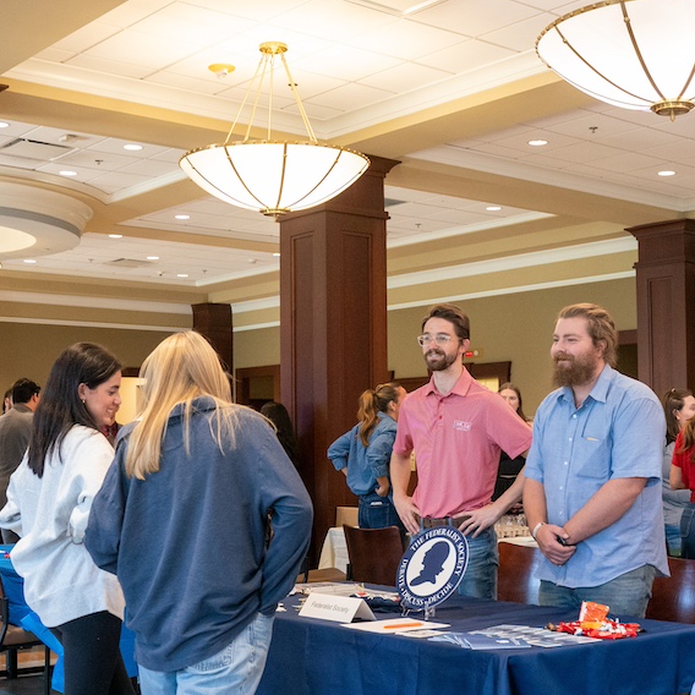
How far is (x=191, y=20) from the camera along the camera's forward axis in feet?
21.9

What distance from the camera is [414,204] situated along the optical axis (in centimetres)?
1168

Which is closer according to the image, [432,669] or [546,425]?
[432,669]

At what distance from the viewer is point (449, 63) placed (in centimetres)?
753

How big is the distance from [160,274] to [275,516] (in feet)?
45.6

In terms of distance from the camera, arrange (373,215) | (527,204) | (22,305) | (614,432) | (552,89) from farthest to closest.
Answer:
(22,305) → (527,204) → (373,215) → (552,89) → (614,432)

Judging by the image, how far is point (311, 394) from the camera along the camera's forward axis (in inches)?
363

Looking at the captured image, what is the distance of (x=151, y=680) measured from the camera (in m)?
2.86

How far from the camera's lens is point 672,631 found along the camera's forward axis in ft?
10.8

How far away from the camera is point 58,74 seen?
296 inches

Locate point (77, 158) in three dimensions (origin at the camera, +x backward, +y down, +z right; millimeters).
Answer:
(-9510, -1538, -2199)

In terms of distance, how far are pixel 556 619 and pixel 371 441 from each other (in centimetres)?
384

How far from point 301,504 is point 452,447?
5.50 ft

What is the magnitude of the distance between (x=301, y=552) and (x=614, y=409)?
141 cm

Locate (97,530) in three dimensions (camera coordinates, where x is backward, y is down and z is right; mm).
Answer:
(-2873, 456, -624)

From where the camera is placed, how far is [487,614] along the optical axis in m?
3.63

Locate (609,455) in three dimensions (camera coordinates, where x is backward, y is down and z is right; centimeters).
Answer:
(-375, 35, 85)

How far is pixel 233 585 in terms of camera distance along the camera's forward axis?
8.90 feet

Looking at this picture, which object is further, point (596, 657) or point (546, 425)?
point (546, 425)

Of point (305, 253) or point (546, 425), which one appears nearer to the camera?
point (546, 425)

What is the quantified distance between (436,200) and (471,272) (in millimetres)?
3585

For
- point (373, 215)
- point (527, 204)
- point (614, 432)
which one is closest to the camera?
point (614, 432)

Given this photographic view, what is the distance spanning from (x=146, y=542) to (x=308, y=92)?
225 inches
